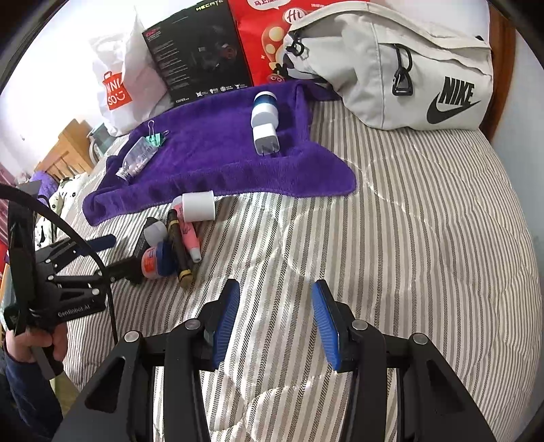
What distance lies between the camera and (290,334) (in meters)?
0.14

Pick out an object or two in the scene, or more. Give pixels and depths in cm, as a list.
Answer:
- striped bed [408, 221]: 16.8 cm

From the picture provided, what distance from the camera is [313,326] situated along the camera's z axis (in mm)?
143

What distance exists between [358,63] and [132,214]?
35.1 cm

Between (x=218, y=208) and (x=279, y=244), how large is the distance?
0.08 metres

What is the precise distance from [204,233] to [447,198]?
0.27 metres

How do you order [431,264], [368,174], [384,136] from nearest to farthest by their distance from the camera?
[431,264], [368,174], [384,136]

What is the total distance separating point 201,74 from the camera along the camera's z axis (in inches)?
12.89

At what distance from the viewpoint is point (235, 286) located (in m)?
0.11

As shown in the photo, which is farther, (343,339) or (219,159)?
(219,159)

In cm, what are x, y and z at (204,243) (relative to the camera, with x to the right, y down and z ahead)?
(-7.0, 1.2, 19.6)

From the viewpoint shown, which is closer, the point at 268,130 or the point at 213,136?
the point at 268,130

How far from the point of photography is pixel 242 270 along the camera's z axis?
175 mm

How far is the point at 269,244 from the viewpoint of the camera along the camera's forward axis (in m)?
0.18

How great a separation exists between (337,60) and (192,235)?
0.27 metres

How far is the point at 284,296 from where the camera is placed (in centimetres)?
15.7

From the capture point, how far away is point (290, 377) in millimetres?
125

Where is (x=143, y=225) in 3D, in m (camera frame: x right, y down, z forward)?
(-0.169, -0.008, 0.228)
